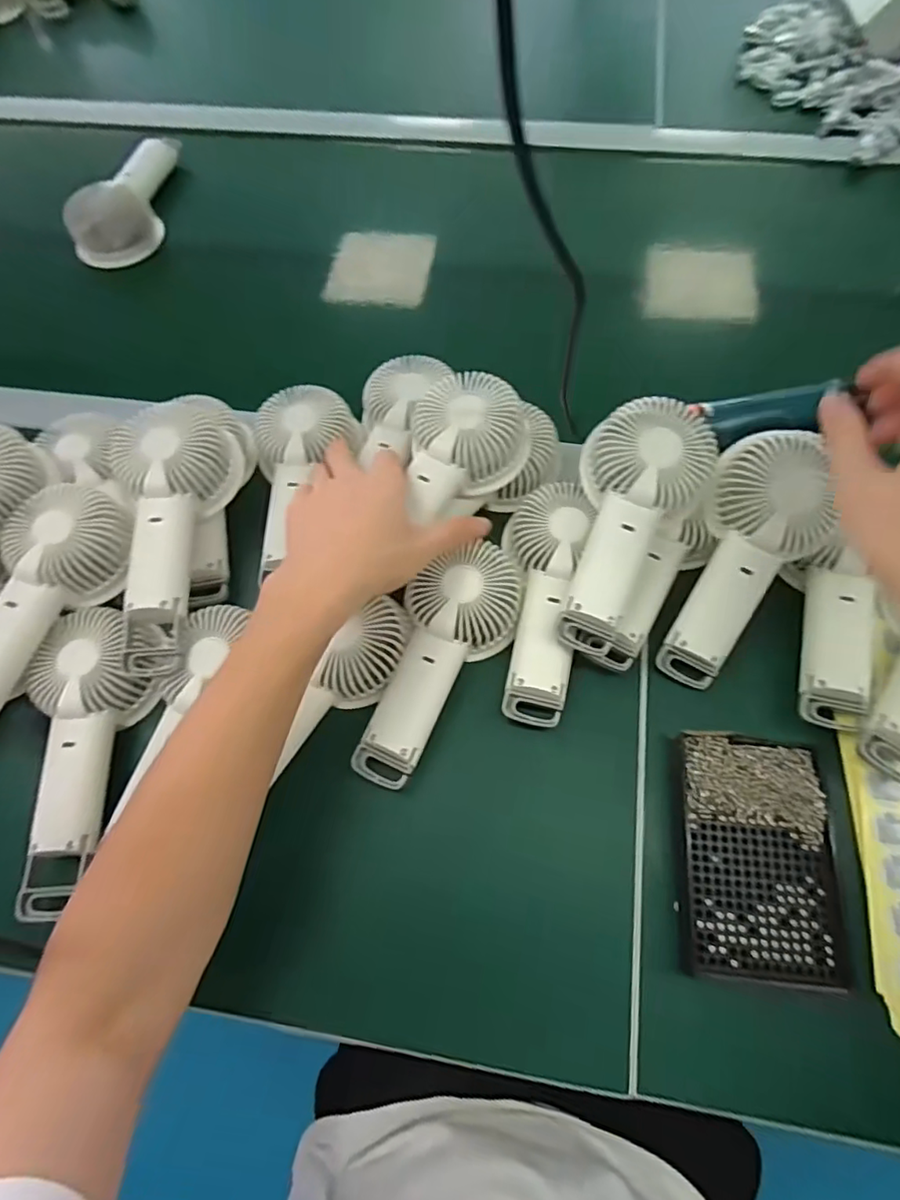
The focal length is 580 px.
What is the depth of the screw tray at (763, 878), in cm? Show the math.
Opposite edges: (764, 740), (769, 985)
True size: about 15.4 cm
Apparent size = sqrt((769 - 764)^2 + (985 - 740)^2) = 245 px
Distance = focal length * true size / apparent size = 580 * 15.4 / 245 = 36.5 cm
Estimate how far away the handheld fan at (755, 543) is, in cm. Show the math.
Opposite edges: (788, 430), (704, 690)
True size: about 18.9 cm
Apparent size = sqrt((788 - 704)^2 + (690 - 430)^2) = 273 px
Distance = focal length * true size / apparent size = 580 * 18.9 / 273 = 40.2 cm
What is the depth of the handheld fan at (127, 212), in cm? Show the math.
Opposite edges: (66, 232), (180, 147)
True size: about 15.3 cm
Apparent size = sqrt((180 - 66)^2 + (232 - 147)^2) = 142 px
Distance = focal length * true size / apparent size = 580 * 15.3 / 142 = 62.5 cm
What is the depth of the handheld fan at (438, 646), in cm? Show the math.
Opposite edges: (508, 556), (351, 769)
True size: about 18.6 cm
Apparent size = sqrt((508 - 351)^2 + (769 - 556)^2) = 265 px
Distance = focal length * true size / apparent size = 580 * 18.6 / 265 = 40.7 cm
